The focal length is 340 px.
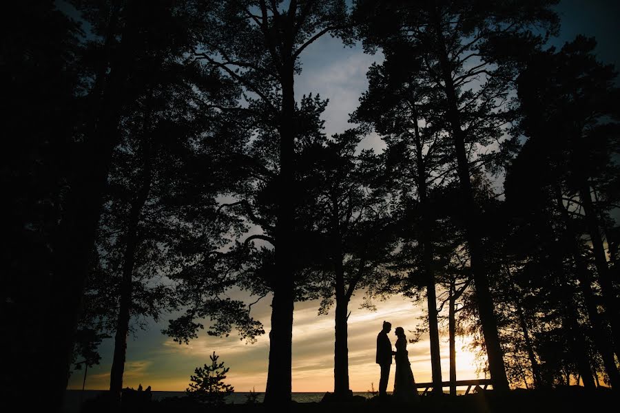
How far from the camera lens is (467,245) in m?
13.2

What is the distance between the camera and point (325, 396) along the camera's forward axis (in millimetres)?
15039

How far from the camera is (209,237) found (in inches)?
542

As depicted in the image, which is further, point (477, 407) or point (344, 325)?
point (344, 325)

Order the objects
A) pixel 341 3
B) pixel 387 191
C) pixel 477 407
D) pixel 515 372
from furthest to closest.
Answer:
pixel 515 372, pixel 387 191, pixel 341 3, pixel 477 407

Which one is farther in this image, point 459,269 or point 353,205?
point 353,205

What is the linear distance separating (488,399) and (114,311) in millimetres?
15100

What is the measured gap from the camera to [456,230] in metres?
15.0

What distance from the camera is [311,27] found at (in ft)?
46.3

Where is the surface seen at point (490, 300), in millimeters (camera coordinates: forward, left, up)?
(11266, -5962, -3112)

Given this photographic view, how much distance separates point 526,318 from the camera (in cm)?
2470

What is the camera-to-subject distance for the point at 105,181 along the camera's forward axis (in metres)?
6.59

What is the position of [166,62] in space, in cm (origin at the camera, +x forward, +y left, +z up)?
(1101, 464, 467)

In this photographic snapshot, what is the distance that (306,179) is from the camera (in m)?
14.2

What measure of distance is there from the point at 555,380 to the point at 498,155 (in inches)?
858

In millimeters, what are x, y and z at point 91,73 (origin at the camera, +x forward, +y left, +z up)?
(12102, 7751, 4714)

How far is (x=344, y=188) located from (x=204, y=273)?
8.19 m

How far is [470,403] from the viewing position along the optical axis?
28.6 feet

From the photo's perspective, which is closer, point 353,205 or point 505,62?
point 505,62

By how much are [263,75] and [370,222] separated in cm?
842

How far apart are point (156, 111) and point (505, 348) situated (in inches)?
1146

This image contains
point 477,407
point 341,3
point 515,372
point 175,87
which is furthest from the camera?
point 515,372

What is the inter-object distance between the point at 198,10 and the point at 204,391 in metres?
12.8
